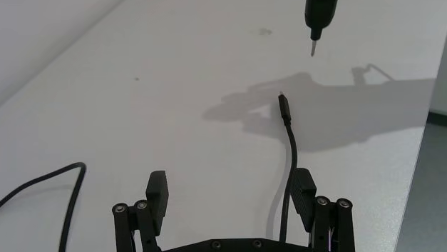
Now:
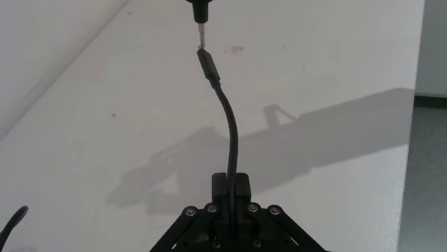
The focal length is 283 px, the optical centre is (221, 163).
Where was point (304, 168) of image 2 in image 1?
[322, 149]
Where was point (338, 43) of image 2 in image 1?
[366, 39]
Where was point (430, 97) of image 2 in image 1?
[431, 113]
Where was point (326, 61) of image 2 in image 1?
[353, 54]
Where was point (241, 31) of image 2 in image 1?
[270, 15]
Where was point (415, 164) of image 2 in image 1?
hidden
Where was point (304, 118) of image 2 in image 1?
[326, 104]
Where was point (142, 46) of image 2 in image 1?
[169, 16]
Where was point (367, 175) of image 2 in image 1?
[382, 163]
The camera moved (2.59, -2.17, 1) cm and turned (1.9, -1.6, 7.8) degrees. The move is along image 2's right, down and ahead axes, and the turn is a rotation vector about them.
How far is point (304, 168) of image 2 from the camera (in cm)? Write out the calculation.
Match in image 1: (322, 149)
Lens distortion: small
With the camera's turn undone = (322, 149) rotated by (-1.9, 1.6, -7.8) degrees = (329, 144)
Parallax in x = 329 − 304 = 25 px
Pixels from centre = 329 − 221 = 108 px
Depth = (focal length × move right − pixels from centre × move ahead) / parallax = (283 × 2.59 − 108 × 1) / 25 = (732.97 − 108) / 25 = 624.97 / 25 = 25.0 cm
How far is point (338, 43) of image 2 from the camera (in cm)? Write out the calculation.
Match in image 1: (366, 39)
Lens distortion: small
With the camera's turn undone = (366, 39) rotated by (-1.9, 1.6, -7.8) degrees = (356, 29)
Parallax in x = 356 − 338 = 18 px
Pixels from centre = 356 − 221 = 135 px
Depth = (focal length × move right − pixels from centre × move ahead) / parallax = (283 × 2.59 − 135 × 1) / 18 = (732.97 − 135) / 18 = 597.97 / 18 = 33.2 cm
